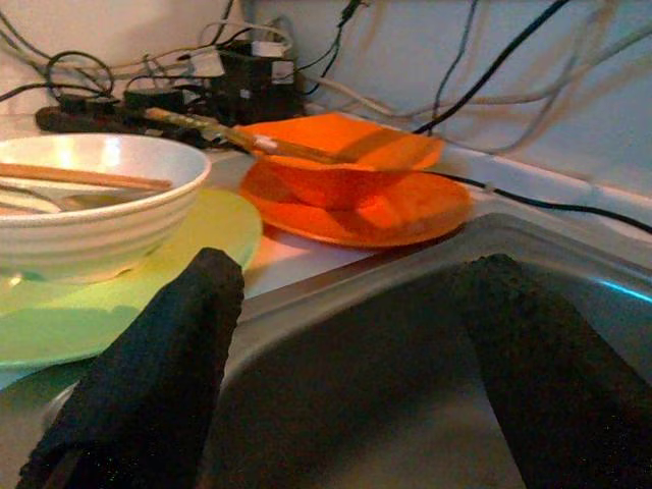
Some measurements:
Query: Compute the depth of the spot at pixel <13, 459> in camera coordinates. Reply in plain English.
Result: The camera is 155mm from the spot at pixel <13, 459>.
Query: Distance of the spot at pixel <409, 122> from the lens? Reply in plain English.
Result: Close to 519mm.
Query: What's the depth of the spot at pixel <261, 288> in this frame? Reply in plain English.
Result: The spot at pixel <261, 288> sits about 264mm away.
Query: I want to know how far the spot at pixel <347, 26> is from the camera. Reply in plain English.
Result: Depth: 580mm.
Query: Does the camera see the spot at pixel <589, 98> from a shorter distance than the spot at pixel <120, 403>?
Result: No.
